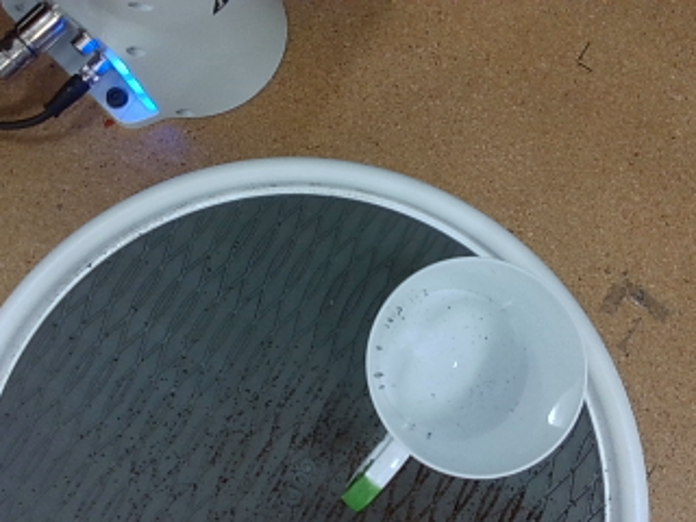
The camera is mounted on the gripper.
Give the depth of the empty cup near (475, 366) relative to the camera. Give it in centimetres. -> 28.7 cm
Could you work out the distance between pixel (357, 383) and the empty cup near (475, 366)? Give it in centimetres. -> 5.3 cm
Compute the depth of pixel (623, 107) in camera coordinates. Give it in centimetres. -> 51.6 cm
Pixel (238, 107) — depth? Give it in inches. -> 20.2 in
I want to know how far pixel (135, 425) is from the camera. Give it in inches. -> 11.6 in
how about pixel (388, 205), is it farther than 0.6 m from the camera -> no
